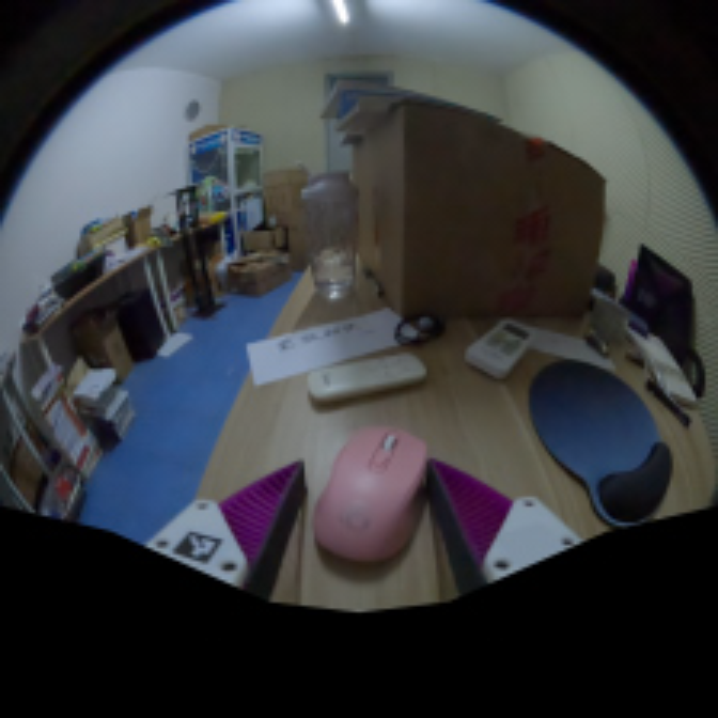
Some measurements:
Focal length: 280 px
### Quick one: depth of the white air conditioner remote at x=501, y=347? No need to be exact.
31 cm

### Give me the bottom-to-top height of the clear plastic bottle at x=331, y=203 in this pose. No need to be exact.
20 cm

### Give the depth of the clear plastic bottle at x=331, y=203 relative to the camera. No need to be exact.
37 cm

